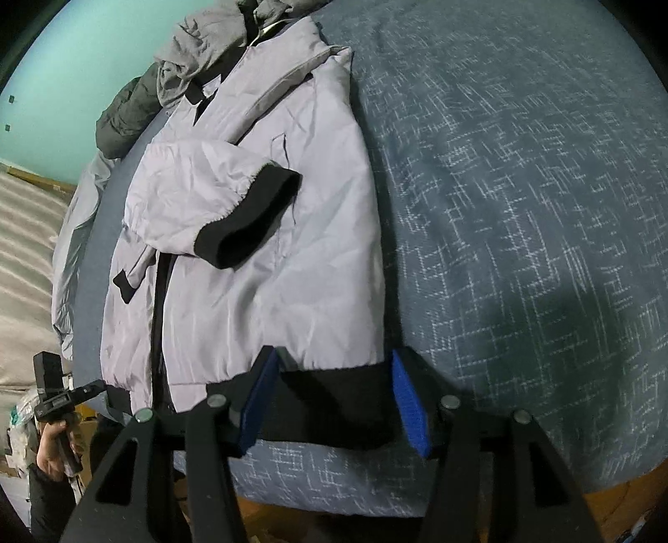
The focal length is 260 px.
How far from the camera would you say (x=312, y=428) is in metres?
0.11

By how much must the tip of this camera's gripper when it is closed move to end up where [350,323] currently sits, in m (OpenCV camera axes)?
(0.007, -0.020, -0.019)

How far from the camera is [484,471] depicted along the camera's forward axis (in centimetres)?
7.7

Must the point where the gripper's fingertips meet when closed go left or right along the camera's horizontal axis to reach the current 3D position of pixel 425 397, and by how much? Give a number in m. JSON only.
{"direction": "right", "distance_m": 0.030}

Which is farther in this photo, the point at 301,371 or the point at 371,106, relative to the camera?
the point at 371,106

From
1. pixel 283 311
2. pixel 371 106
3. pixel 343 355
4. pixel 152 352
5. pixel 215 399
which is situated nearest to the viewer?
pixel 215 399

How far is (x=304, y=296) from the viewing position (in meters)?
0.13

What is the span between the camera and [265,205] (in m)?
0.17

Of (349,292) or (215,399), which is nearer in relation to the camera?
(215,399)

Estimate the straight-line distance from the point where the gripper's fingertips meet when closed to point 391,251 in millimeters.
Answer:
62

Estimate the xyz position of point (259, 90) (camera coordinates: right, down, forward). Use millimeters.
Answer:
(-88, -233, 231)

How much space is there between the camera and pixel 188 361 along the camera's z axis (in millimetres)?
169

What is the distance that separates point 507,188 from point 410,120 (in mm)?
86

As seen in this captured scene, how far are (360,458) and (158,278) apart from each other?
26.6 centimetres

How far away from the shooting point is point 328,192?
0.15 m

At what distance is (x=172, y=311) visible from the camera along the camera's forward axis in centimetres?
19.7

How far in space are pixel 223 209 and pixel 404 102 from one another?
0.575 feet

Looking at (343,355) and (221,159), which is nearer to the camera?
(343,355)

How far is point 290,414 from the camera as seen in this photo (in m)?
0.12

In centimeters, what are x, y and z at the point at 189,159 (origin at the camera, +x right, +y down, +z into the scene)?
(-18.4, -16.0, 26.2)

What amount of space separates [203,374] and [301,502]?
11.3 cm

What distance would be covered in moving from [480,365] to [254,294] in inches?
5.34

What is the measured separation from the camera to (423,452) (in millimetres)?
61

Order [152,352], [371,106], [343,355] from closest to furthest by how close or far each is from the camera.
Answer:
1. [343,355]
2. [371,106]
3. [152,352]

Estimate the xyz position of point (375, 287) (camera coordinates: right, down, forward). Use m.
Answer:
(0.020, 0.001, 0.116)

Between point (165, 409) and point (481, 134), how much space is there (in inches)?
14.04

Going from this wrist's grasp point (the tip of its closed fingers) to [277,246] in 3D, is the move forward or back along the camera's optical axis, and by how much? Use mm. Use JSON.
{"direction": "forward", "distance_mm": 43}
